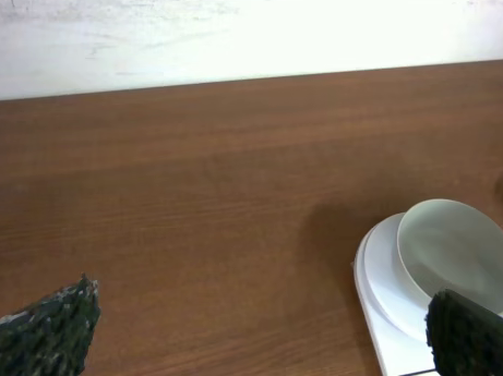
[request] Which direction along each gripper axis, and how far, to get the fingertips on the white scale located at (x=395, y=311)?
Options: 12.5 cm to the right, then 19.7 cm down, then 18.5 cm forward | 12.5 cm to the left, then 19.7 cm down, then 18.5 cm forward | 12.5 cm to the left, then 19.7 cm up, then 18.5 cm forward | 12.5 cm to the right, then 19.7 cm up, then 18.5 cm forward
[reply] 12.5 cm to the right, then 19.7 cm down, then 18.5 cm forward
